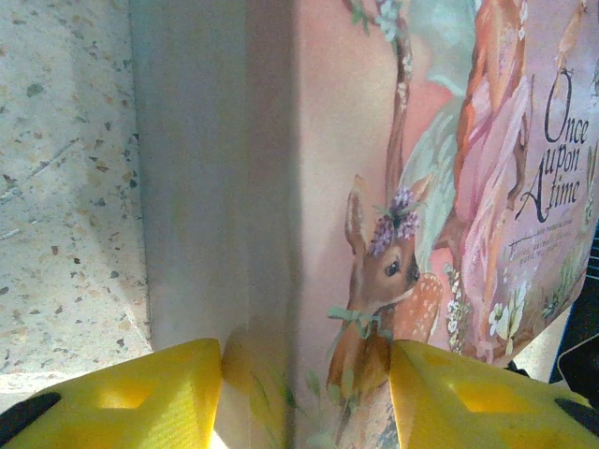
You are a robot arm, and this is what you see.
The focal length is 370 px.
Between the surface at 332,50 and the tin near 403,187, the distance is 33 millimetres.
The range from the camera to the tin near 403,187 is 80 millimetres.
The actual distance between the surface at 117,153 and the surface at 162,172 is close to 24 millimetres.
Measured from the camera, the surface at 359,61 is 65 millimetres away.
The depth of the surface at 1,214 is 102 millimetres.
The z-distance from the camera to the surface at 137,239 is 129 millimetres.
